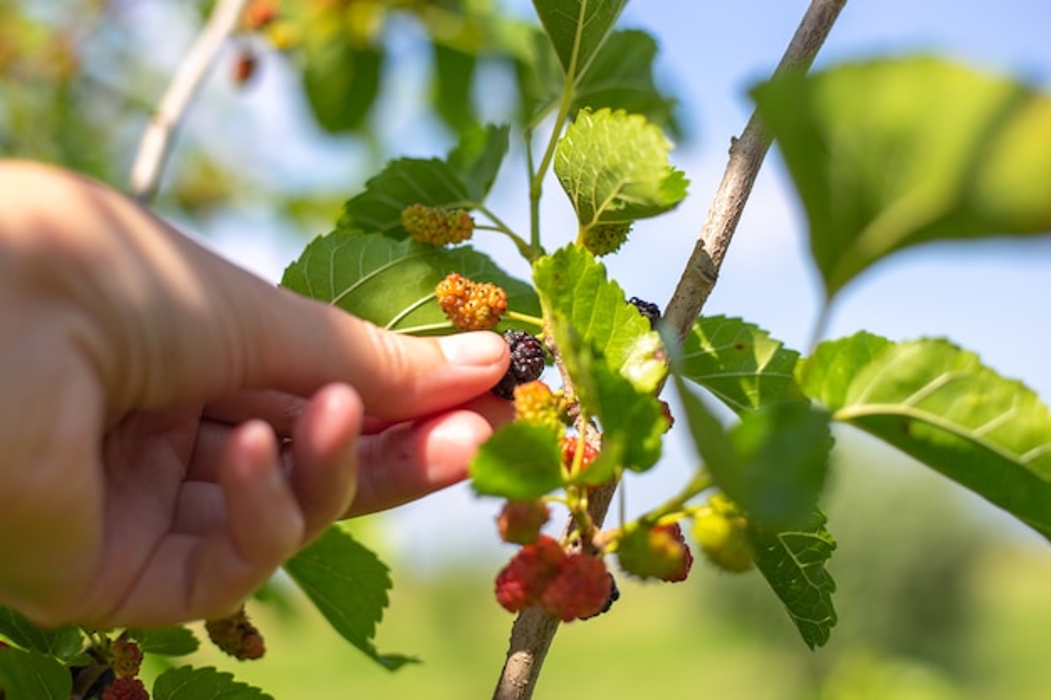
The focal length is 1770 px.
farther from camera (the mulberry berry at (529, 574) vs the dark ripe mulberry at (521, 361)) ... dark ripe mulberry
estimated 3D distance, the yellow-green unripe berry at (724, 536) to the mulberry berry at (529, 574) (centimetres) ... 3.9
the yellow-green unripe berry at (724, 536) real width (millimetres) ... 10
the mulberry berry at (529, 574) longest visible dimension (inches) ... 0.6
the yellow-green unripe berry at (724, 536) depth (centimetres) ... 33.8
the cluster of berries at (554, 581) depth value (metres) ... 0.343
